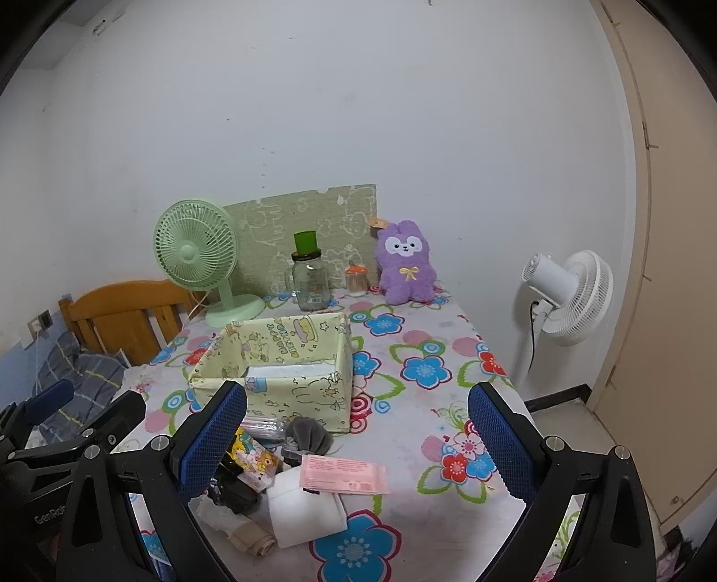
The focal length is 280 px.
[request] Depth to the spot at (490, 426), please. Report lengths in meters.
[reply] 0.086
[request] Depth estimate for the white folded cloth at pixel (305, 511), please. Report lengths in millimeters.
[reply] 195
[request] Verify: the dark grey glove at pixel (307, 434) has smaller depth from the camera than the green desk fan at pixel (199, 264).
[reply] yes
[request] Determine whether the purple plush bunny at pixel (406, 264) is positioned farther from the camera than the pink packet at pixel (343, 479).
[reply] yes
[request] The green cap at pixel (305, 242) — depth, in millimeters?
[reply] 618
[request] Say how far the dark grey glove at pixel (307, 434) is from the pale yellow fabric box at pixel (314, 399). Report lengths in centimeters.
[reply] 4.2
